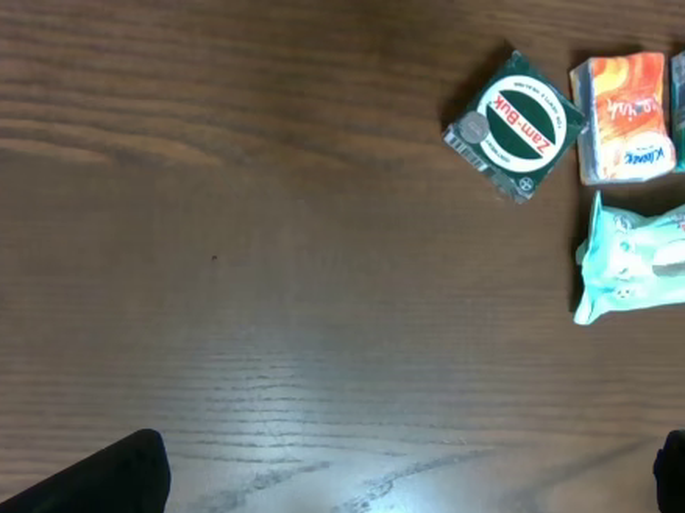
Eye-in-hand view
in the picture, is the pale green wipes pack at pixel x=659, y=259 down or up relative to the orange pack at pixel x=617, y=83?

down

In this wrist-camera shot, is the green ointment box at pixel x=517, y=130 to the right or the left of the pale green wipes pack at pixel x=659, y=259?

left

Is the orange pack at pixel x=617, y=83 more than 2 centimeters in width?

yes

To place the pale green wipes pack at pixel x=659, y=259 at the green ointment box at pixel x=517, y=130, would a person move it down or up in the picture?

up

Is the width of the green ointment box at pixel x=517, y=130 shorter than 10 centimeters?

yes

